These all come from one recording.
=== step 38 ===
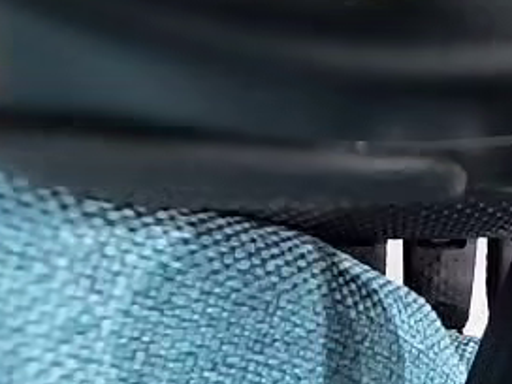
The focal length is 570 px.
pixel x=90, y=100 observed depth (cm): 6.3
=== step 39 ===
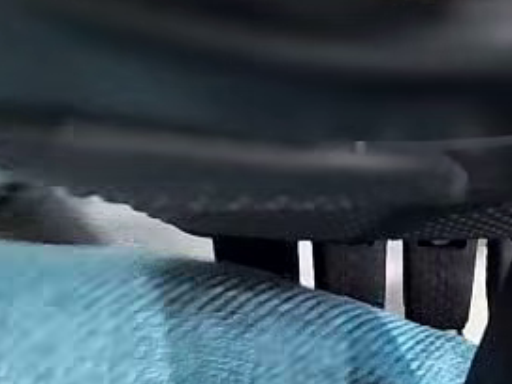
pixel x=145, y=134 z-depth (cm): 7.1
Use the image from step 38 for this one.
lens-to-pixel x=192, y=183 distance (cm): 6.9
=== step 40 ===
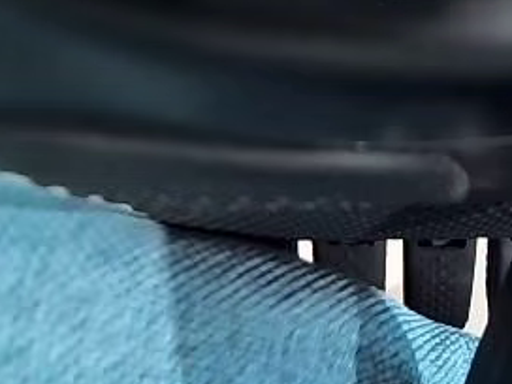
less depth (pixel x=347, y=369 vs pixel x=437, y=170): pixel x=437, y=170
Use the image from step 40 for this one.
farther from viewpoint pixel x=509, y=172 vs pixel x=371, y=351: pixel x=371, y=351
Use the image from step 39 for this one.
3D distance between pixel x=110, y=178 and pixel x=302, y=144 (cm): 2.6
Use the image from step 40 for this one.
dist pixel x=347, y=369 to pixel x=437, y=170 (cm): 3.7
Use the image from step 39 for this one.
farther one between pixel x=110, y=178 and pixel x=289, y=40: pixel x=110, y=178
